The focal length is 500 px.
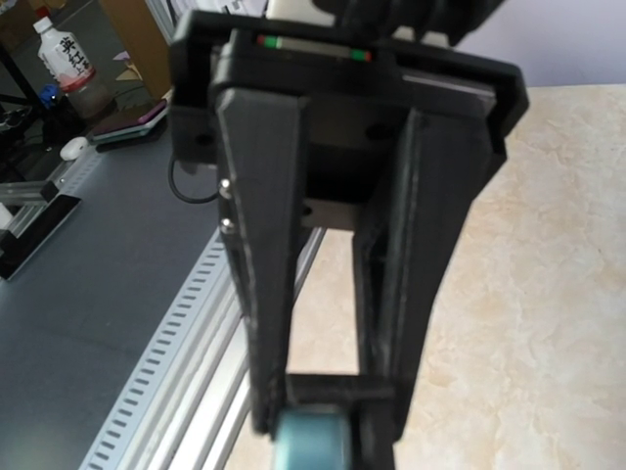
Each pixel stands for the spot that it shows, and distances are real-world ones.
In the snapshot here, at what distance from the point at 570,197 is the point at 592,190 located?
0.072 ft

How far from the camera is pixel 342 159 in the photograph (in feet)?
0.452

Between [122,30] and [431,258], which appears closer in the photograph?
[431,258]

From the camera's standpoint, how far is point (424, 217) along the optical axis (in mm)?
113

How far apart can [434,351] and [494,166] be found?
0.832 feet

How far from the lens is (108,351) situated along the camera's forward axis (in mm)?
480

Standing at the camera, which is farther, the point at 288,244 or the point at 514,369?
the point at 514,369

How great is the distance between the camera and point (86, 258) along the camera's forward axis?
24.01 inches

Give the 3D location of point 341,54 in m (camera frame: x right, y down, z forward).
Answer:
(0.009, -0.046, 0.123)

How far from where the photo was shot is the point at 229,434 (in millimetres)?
372

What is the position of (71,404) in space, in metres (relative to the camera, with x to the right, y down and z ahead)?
(-0.230, 0.165, 0.444)

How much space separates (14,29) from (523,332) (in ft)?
18.103

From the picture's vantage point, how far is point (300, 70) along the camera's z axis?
11.8 centimetres

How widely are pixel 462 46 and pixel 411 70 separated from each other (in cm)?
53.3

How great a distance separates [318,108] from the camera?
11.8 centimetres

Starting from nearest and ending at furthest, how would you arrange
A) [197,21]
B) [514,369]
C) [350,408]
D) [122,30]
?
[350,408] → [197,21] → [514,369] → [122,30]

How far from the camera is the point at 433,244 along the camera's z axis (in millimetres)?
112

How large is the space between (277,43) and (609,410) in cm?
31.1

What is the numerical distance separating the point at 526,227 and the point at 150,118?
1.912ft

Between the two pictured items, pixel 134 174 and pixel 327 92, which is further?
pixel 134 174

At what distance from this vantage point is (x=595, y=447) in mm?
276

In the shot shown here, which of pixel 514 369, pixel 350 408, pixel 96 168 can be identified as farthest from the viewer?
pixel 96 168

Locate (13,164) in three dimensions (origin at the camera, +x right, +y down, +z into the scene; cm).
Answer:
(-197.0, -46.9, 302.5)
